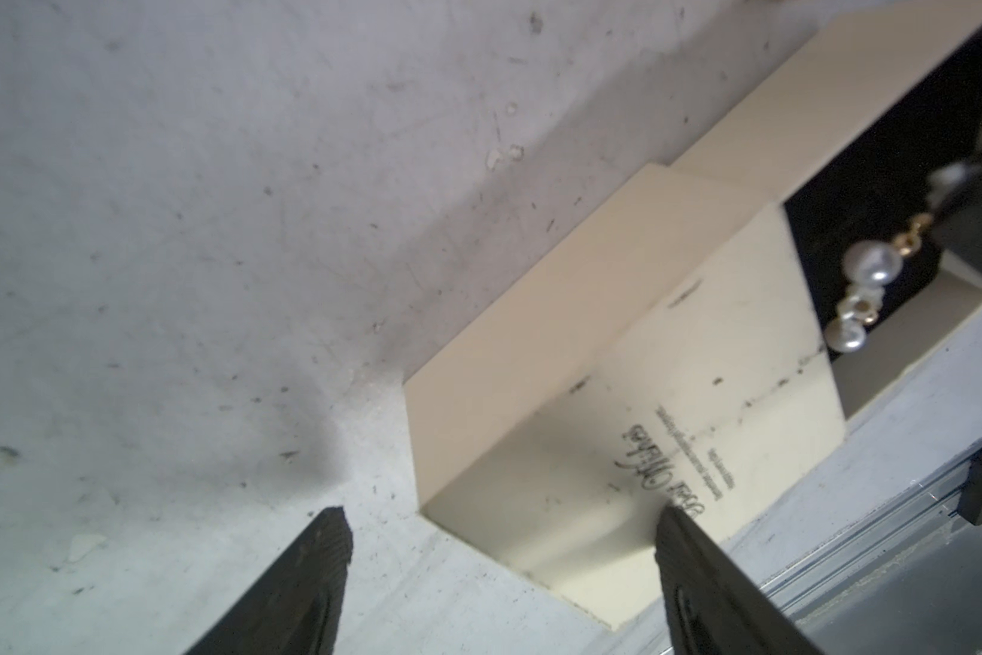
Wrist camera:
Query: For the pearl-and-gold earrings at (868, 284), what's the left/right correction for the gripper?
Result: right: 81 millimeters
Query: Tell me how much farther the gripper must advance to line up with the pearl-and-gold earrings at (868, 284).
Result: approx. 15 millimeters
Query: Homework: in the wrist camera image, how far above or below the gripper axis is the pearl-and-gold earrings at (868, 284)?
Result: up: 52 millimeters
